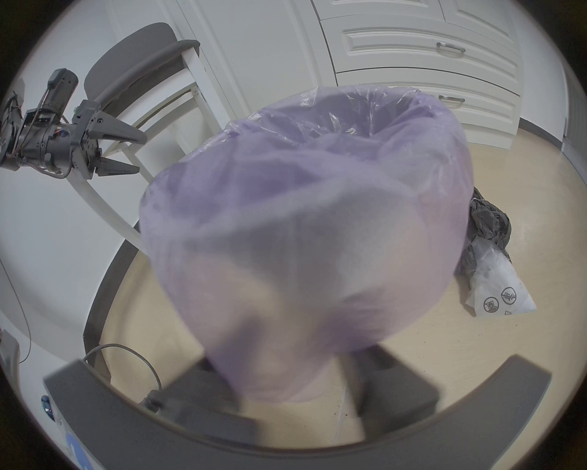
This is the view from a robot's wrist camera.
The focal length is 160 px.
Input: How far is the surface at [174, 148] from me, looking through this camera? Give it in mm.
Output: Maybe 799 millimeters.
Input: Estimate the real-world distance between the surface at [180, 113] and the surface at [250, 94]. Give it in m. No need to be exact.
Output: My estimate is 0.27 meters.
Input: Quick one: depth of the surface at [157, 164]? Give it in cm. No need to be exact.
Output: About 71 centimeters.
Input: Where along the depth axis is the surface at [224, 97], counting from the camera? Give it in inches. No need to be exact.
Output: Approximately 18 inches.
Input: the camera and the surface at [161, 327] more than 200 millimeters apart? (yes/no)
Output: Yes.
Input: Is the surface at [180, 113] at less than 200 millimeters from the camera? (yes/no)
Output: No.
